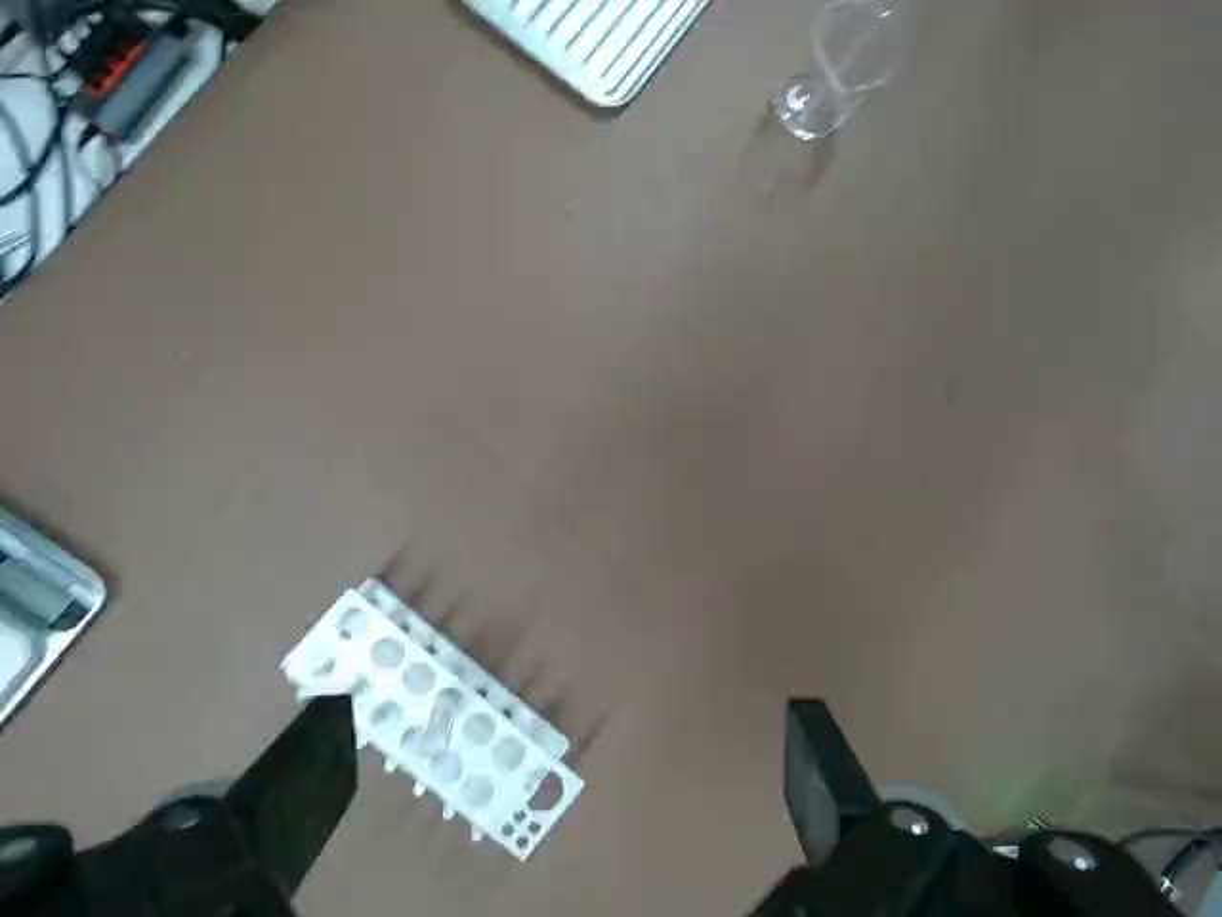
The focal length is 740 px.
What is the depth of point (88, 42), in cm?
58.0
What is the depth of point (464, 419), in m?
0.634
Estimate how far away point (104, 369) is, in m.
0.587
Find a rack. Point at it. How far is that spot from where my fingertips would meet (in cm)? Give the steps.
Where the fingertips would meet: pixel (575, 709), depth ~ 15.6 cm
Rack: pixel (442, 723), depth ~ 52.6 cm
Ahead = object depth - fingertip depth = 52.6 - 15.6 = 37.0 cm
Right of the fingertips ~ -11.4 cm
Down from the fingertips ~ 13.0 cm
Straight-line distance = sqrt(ahead**2 + right**2 + down**2) = sqrt(37.0**2 + (-11.4)**2 + 13.0**2) = 40.8 cm
